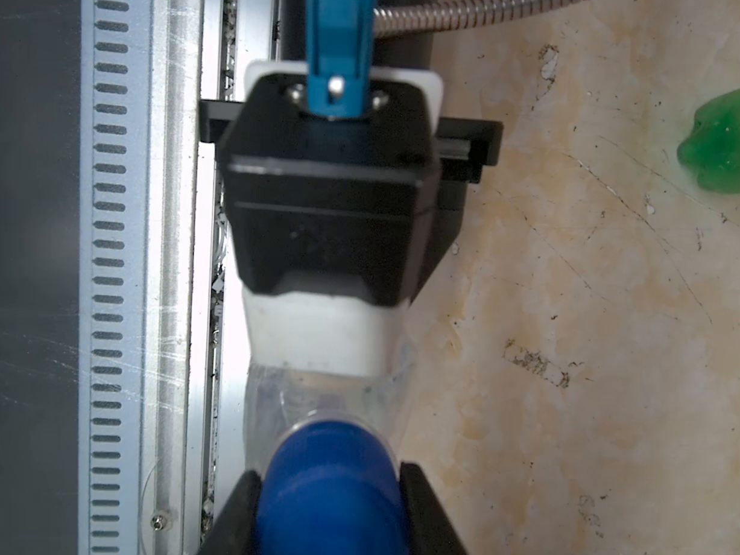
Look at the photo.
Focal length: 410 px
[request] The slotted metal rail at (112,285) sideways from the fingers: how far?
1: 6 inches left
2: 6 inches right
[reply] 1
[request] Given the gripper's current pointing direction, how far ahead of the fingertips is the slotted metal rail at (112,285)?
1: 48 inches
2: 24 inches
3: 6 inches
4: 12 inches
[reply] 3
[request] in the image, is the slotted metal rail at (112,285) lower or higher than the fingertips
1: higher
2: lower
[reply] 1
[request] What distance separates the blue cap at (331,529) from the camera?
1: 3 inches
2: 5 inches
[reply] 1
